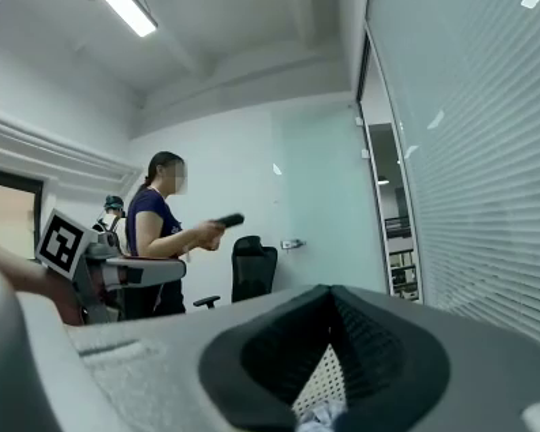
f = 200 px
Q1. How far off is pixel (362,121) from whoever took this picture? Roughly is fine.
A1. 1.8 m.

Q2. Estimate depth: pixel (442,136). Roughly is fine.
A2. 0.5 m.

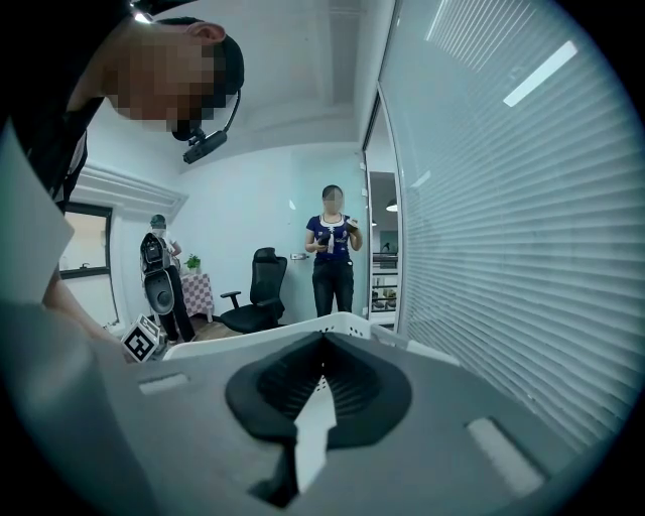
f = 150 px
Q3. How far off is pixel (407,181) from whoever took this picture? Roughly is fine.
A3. 0.7 m.

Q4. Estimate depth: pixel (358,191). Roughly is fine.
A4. 1.8 m.

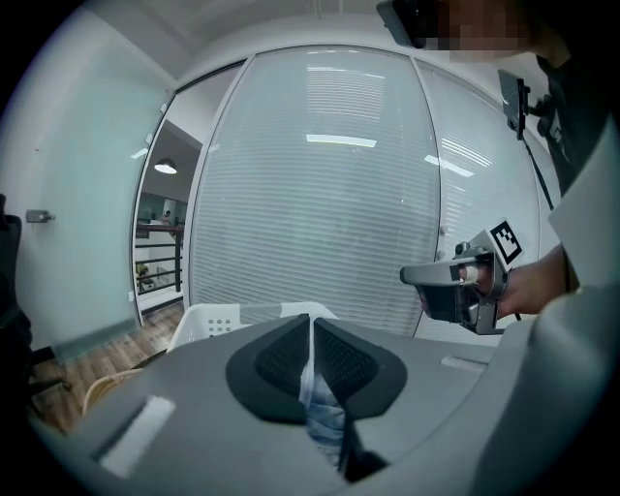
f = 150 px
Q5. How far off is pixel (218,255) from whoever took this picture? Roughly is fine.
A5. 0.6 m.

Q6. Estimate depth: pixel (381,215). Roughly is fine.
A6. 0.5 m.

